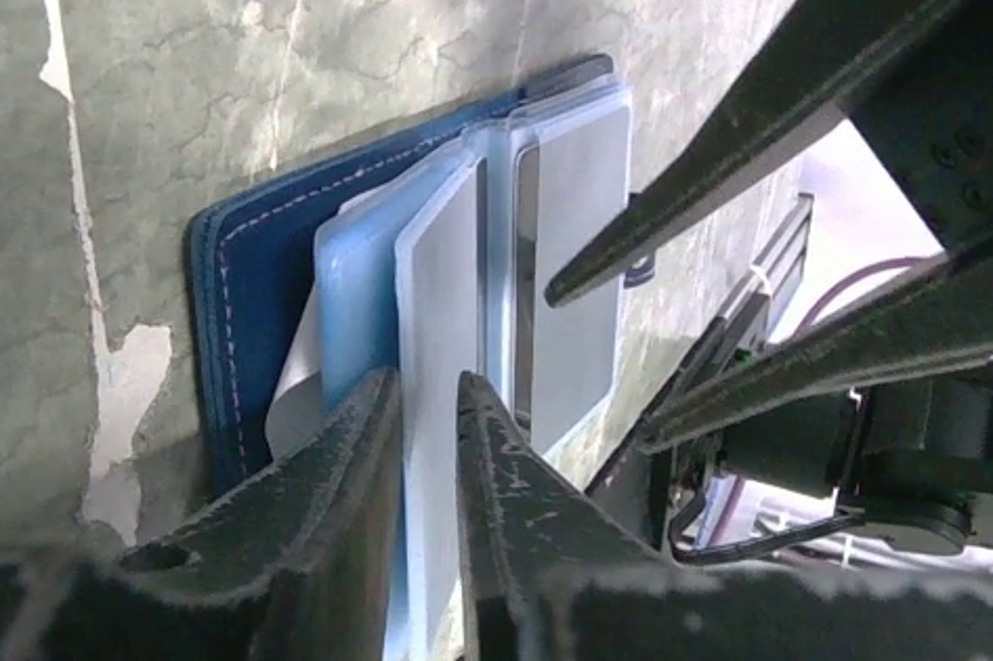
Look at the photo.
Depth-wise, along the approach, the navy blue leather card holder at <248, 242> lies in front of the fingers by 7 millimeters.
Laterally, the navy blue leather card holder at <248, 242> lies away from the gripper tips by 26 millimeters left.
